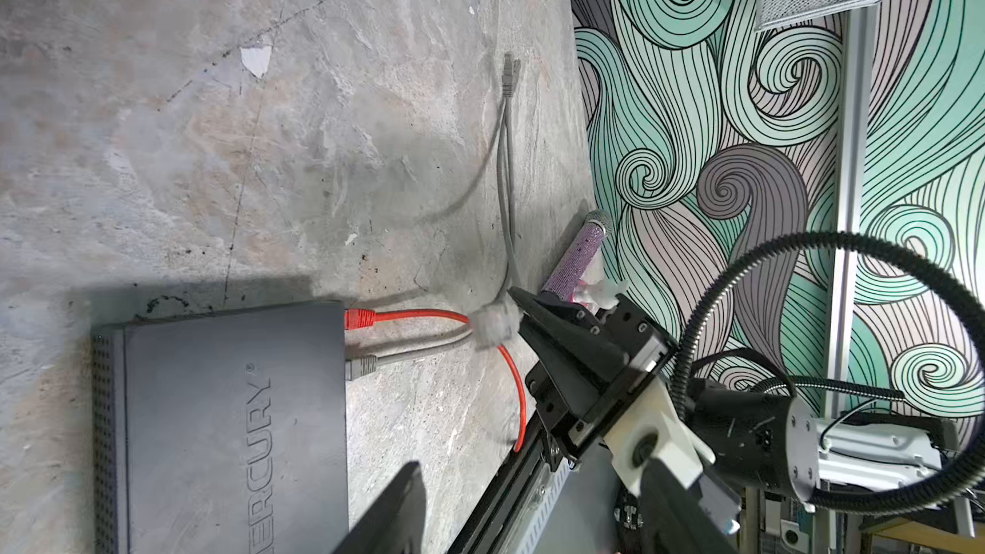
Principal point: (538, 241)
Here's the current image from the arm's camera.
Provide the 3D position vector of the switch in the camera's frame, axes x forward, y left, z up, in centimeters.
[18.6, 14.6, -8.3]

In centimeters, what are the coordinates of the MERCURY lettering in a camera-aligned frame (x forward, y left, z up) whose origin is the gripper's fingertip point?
[10.3, 14.0, -5.3]

